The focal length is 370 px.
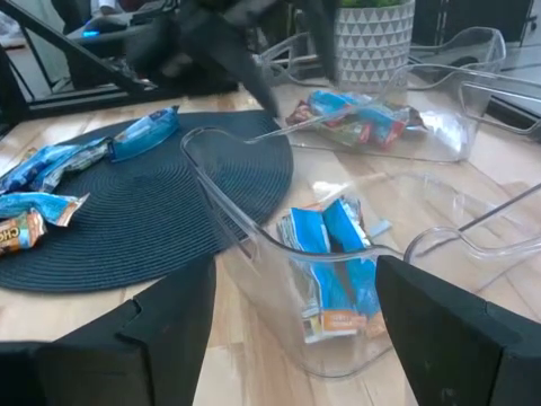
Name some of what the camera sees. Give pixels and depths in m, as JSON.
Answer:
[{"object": "plant", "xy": [372, 45], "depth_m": 0.567}]

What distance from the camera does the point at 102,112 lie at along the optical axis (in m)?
0.66

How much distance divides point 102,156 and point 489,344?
48.6 centimetres

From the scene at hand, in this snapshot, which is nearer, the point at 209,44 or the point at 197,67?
the point at 209,44

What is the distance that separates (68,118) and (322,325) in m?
0.62

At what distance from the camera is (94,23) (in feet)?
3.48

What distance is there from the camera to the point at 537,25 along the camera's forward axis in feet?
14.28

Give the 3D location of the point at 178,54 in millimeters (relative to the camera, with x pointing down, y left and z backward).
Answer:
(-102, 64, -250)

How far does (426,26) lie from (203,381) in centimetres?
443.0

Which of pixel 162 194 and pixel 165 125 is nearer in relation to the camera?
pixel 162 194

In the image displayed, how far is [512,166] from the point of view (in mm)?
386

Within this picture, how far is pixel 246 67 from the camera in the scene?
23.4cm

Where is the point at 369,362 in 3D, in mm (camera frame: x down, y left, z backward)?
(97, -60, -222)

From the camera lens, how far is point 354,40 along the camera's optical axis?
0.57m

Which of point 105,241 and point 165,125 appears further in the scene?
point 165,125

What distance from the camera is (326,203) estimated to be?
1.173 ft

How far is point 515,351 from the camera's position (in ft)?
0.19

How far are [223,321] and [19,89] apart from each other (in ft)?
2.09
